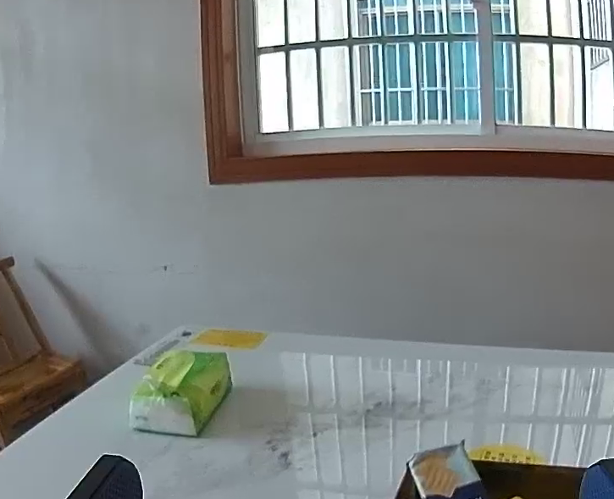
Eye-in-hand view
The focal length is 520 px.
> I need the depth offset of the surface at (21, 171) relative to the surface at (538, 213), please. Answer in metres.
0.46 meters.
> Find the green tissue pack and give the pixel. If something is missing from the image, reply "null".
(179, 392)
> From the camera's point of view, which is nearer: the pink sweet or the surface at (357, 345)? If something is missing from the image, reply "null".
null
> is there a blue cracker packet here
Yep.
